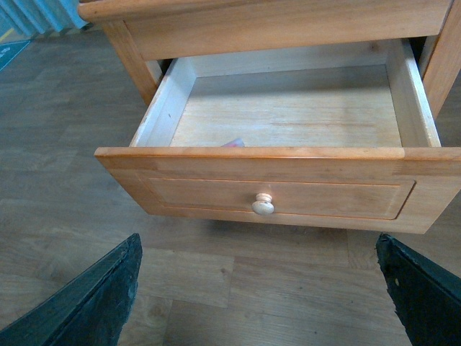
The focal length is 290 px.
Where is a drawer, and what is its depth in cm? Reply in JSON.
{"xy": [333, 122], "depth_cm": 42.3}
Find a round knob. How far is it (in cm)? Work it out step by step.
Position in the image: (263, 207)
Endpoints: (263, 193), (263, 215)
Size in pixels = 215 - 193 = 22 px
Actual size: about 2.4 cm
Depth = focal length * actual size / size in pixels = 290 * 2.4 / 22 = 31.6 cm
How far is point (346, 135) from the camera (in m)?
0.405
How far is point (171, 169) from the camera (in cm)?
32.0
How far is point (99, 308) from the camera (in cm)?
7.5
